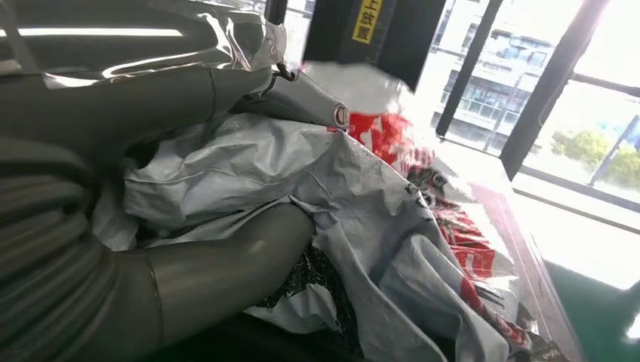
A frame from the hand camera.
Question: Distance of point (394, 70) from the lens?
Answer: around 37.5 centimetres

